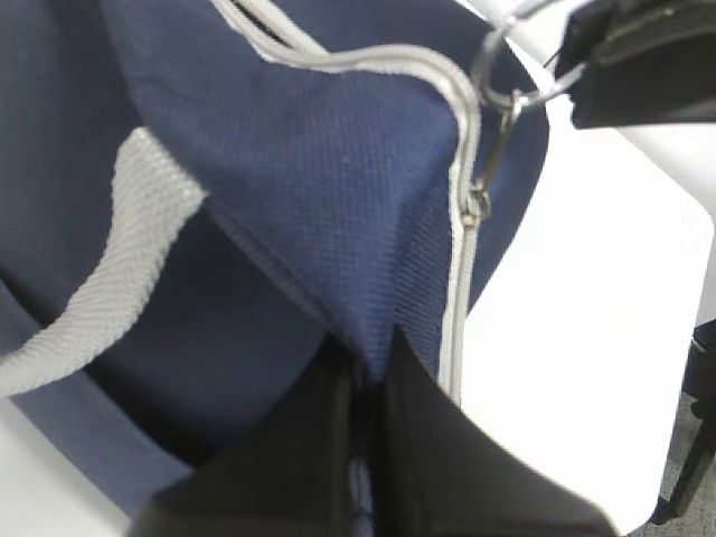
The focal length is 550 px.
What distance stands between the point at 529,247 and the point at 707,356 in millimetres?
793

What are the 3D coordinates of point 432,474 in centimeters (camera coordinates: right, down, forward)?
(0.9, 2.7, 6.6)

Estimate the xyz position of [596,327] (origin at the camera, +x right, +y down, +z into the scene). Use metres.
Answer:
(0.179, 0.058, 0.417)

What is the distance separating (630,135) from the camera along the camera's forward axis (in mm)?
602

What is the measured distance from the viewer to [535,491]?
62mm

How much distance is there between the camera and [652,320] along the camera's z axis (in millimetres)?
445

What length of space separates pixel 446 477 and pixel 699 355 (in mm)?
1158

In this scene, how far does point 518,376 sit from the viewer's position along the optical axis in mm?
365

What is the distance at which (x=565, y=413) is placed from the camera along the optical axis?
0.364 meters

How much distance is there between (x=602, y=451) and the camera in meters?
0.360

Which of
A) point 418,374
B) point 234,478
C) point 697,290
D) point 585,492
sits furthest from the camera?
point 697,290

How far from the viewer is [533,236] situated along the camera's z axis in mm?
440

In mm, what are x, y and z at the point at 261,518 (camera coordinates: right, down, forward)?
(-9, 26, 54)

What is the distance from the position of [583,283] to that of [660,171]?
0.217 m

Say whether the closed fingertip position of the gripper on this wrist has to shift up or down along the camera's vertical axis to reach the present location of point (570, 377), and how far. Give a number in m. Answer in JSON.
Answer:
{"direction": "down", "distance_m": 0.053}

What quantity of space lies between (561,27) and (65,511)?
0.634m

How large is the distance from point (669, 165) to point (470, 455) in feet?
2.077

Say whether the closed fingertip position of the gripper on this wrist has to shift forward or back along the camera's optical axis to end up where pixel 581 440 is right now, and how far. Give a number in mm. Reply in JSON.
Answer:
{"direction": "forward", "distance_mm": 238}

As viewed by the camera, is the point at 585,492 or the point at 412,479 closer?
the point at 412,479

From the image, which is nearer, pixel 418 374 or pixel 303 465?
pixel 303 465

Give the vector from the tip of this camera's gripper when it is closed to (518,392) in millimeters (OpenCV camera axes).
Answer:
(101, 57, 239)

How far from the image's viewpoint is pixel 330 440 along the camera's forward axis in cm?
7.4

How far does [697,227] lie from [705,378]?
0.676m

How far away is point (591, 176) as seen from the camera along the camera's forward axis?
1.690 ft

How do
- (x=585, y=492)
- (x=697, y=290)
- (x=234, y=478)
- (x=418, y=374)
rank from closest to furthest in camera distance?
(x=234, y=478) → (x=418, y=374) → (x=585, y=492) → (x=697, y=290)

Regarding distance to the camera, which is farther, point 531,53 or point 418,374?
point 531,53

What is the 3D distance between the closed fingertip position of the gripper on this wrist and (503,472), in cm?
5.6
